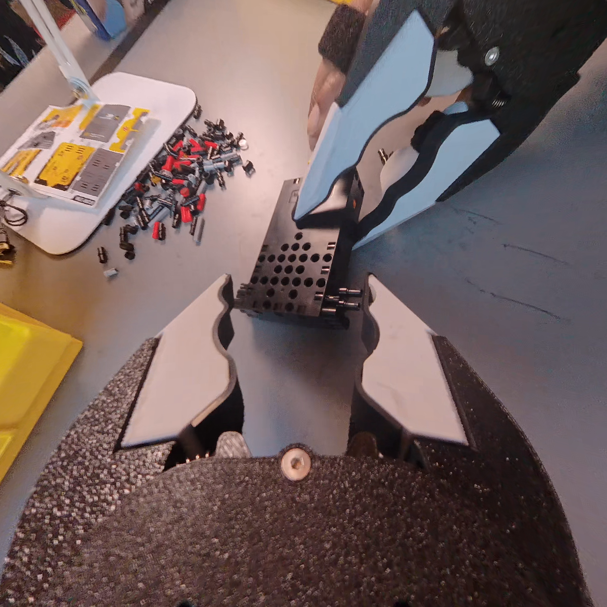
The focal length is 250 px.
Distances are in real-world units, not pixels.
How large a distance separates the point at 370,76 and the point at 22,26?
2470mm

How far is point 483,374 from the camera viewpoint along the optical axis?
148 millimetres

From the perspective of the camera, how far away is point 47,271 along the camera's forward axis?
23.8 centimetres

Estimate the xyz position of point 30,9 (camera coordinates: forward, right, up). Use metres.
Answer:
(0.227, -0.243, 0.262)

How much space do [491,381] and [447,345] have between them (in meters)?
0.087

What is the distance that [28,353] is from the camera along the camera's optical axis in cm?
15.6

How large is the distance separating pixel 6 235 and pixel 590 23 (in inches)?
17.03

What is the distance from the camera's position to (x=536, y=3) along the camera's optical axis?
0.096 meters

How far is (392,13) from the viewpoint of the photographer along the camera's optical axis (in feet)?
0.325

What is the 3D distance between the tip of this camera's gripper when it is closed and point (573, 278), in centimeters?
16.4

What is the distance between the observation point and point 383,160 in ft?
0.674

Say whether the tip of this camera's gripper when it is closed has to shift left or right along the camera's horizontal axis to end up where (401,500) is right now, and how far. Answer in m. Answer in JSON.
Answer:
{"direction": "right", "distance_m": 0.018}

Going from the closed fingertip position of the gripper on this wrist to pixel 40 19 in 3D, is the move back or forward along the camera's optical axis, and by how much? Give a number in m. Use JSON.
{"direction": "forward", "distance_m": 0.082}

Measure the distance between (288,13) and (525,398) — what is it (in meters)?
0.450

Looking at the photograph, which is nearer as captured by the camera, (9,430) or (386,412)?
(386,412)

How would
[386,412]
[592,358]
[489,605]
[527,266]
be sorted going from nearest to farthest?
[489,605], [386,412], [592,358], [527,266]

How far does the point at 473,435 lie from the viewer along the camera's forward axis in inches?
2.43

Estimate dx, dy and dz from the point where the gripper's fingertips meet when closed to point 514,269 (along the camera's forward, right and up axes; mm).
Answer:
(11, 135, 7)

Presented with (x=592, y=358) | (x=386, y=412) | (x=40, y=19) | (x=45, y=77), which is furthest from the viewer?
(x=45, y=77)

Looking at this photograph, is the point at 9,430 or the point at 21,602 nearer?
the point at 21,602

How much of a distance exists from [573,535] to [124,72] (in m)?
0.578

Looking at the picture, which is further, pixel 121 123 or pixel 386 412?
pixel 121 123

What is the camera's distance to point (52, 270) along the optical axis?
23.7 cm

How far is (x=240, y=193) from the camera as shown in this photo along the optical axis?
22.7 cm

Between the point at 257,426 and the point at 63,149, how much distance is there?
35.0 cm

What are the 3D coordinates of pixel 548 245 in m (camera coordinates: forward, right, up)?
(0.164, 0.158, 0.037)

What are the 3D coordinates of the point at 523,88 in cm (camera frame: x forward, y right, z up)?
(11.5, 9.9, 9.7)
